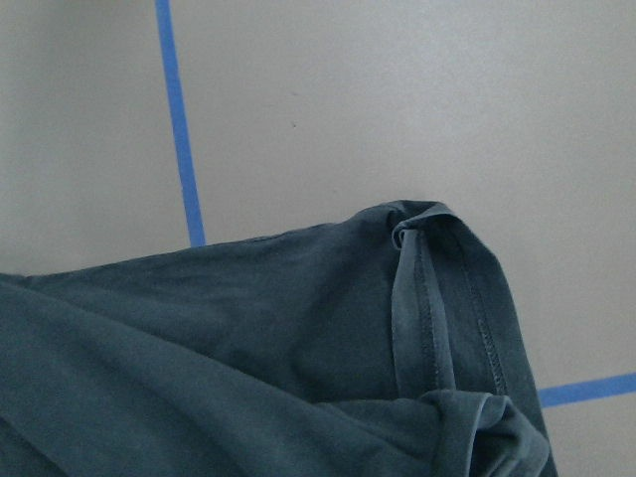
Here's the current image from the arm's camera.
Measured from the camera, pixel x=178, y=319 is 27 centimetres away.
Pixel x=231, y=343 has a depth from the camera of 26 centimetres.
Of pixel x=239, y=67 and pixel x=434, y=265, the more remote from the camera is pixel x=239, y=67.
In this image, the depth of the sleeve hem at x=427, y=299 is roughly 24 centimetres.
